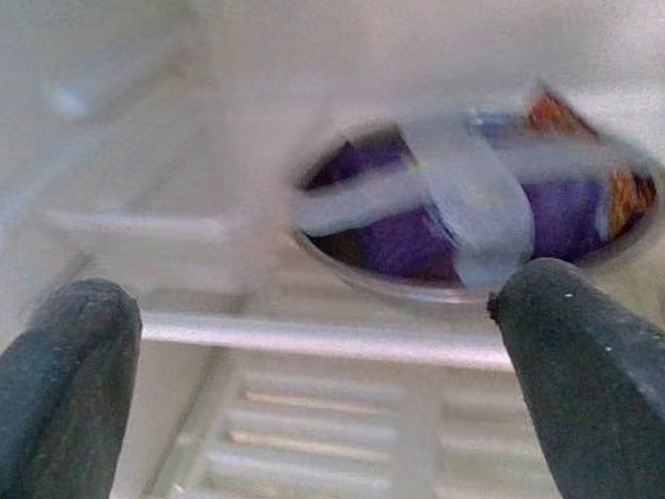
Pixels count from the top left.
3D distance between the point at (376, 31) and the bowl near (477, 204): 21.0 cm
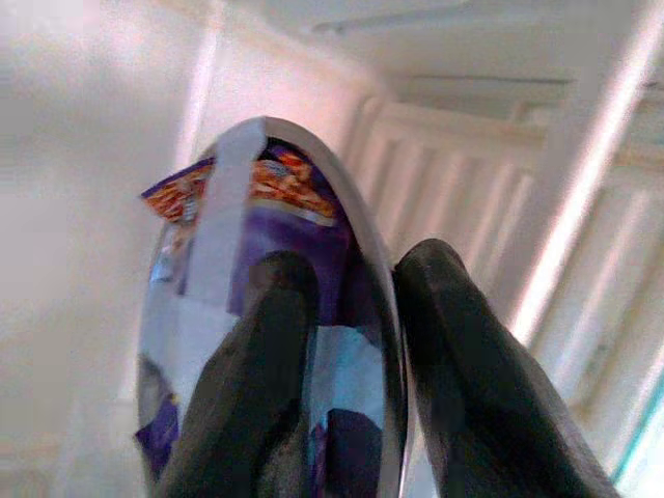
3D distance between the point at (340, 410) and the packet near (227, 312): 4.6 cm
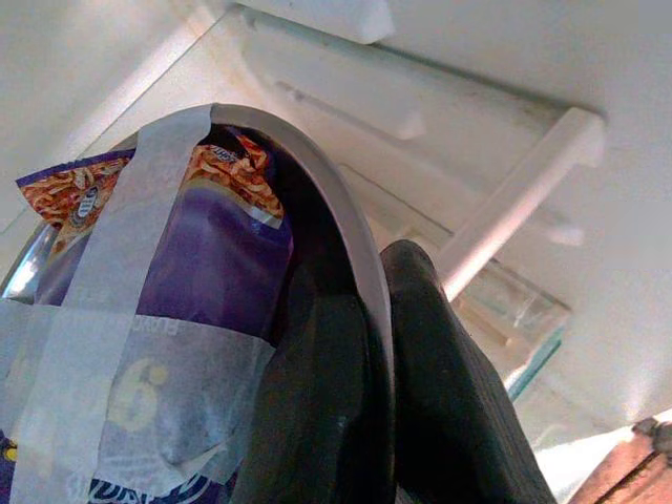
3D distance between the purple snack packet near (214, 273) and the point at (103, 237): 3.5 cm
